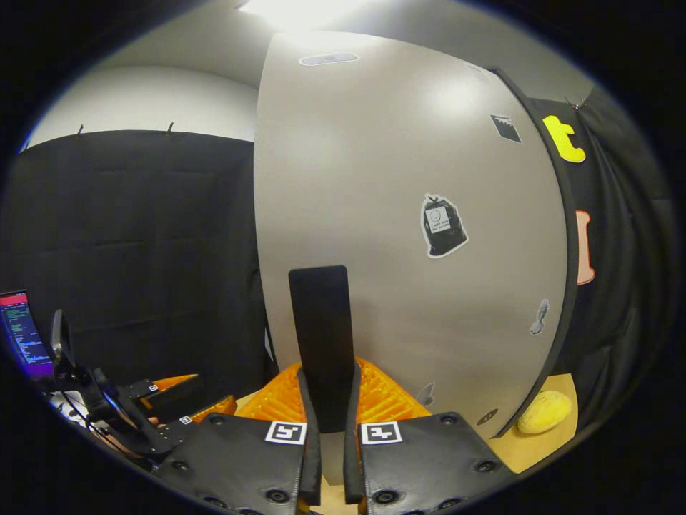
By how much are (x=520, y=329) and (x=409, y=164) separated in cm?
19.3

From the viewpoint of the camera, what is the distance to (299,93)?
178 mm

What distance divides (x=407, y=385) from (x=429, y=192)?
192 mm

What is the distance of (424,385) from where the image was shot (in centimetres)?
17.4

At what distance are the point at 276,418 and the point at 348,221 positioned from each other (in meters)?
0.15

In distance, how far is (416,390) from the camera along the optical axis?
6.92 inches

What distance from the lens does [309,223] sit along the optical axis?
0.598ft

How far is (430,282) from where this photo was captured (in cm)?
16.4

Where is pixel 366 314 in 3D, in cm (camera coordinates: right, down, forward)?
(1.9, 5.2, 17.9)

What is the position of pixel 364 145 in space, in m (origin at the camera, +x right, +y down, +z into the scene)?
(0.019, -0.106, 0.170)

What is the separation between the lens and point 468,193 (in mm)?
156

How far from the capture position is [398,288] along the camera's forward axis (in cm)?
17.1

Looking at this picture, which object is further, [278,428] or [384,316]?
[384,316]

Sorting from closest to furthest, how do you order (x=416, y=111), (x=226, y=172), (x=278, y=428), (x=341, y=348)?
(x=278, y=428), (x=341, y=348), (x=416, y=111), (x=226, y=172)

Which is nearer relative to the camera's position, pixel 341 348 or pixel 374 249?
pixel 341 348

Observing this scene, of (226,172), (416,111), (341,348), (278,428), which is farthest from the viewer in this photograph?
(226,172)

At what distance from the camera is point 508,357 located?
0.16 meters

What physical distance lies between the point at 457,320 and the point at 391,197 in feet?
0.40

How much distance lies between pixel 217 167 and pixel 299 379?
650 millimetres

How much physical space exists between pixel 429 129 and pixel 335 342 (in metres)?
0.20

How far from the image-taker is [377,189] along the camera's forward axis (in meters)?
0.17

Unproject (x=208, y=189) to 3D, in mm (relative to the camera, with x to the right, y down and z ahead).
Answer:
(-360, -212, 512)

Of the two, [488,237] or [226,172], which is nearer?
[488,237]
